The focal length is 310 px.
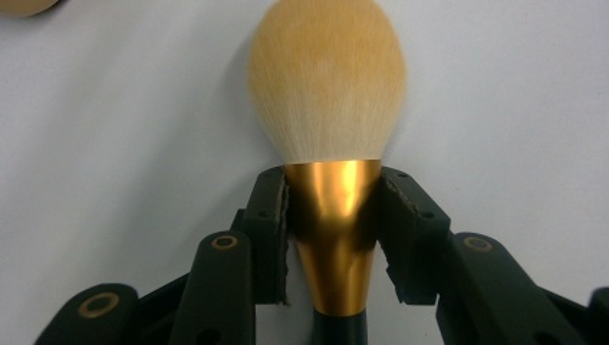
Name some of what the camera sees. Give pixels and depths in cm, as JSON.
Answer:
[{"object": "makeup brush", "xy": [333, 222], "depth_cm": 7.9}]

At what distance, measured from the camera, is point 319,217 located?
3.12 inches

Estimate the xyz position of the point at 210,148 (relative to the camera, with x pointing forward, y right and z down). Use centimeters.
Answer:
(11.3, -3.4, -0.9)

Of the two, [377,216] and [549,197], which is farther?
[549,197]

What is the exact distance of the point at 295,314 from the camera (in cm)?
11.2

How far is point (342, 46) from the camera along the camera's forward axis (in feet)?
0.217

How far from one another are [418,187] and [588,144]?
82 millimetres

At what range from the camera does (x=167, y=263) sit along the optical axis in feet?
0.368

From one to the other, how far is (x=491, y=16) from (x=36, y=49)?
0.548 feet

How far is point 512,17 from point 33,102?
17.8cm

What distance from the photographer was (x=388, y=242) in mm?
82

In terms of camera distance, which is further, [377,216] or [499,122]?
[499,122]

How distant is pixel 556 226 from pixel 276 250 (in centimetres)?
10.7

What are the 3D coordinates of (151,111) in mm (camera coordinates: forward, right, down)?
(113, -56, -22)

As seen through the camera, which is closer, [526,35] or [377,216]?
[377,216]

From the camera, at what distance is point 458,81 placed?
0.373 ft

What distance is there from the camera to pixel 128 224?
11.2 cm

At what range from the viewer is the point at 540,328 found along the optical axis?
45mm
